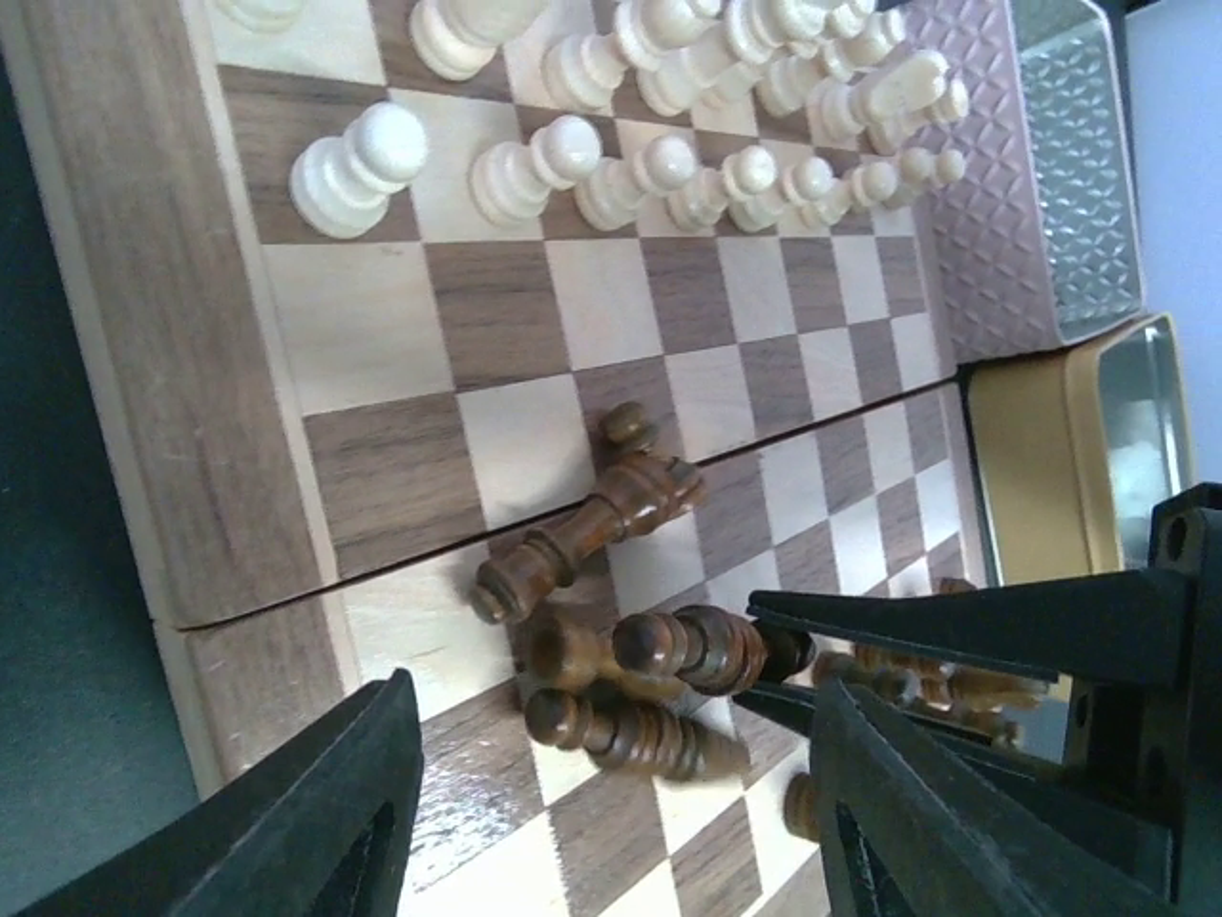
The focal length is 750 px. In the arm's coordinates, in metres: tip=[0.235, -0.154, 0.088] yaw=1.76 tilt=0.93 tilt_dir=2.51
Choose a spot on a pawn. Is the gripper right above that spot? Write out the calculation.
Pawn: pixel (346, 176)
Going straight down, the gripper lands at: (405, 673)
Gap right in the image ~ -0.022 m
Gap up in the image ~ 0.083 m
Image right, in the arm's axes = (cos(yaw), sin(yaw)) = (cos(1.76), sin(1.76)) = (-0.188, 0.982)
Image up, in the arm's axes = (-sin(yaw), cos(yaw)) = (-0.982, -0.188)
Move = gap right * image right + gap up * image up = -0.022 * (-0.188, 0.982) + 0.083 * (-0.982, -0.188) = (-0.077, -0.037) m
Goal = tip + move = (0.235, -0.154) + (-0.077, -0.037) = (0.158, -0.191) m
Length of the move = sqrt((-0.077)**2 + (-0.037)**2) = 0.085 m
Lined up (within 0.02 m)? 0.085 >= 0.02, so no
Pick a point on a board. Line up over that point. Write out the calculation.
Board: pixel (860, 505)
Going straight down, the gripper lands at: (405, 673)
Gap right in the image ~ 0.160 m
Gap up in the image ~ 0.040 m
Image right, in the arm's axes = (cos(yaw), sin(yaw)) = (cos(1.76), sin(1.76)) = (-0.188, 0.982)
Image up, in the arm's axes = (-sin(yaw), cos(yaw)) = (-0.982, -0.188)
Move = gap right * image right + gap up * image up = 0.160 * (-0.188, 0.982) + 0.040 * (-0.982, -0.188) = (-0.069, 0.150) m
Goal = tip + move = (0.235, -0.154) + (-0.069, 0.150) = (0.166, -0.004) m
Length of the move = sqrt((-0.069)**2 + 0.150**2) = 0.165 m
Lined up before moving (within 0.02 m)? 0.165 >= 0.02, so no
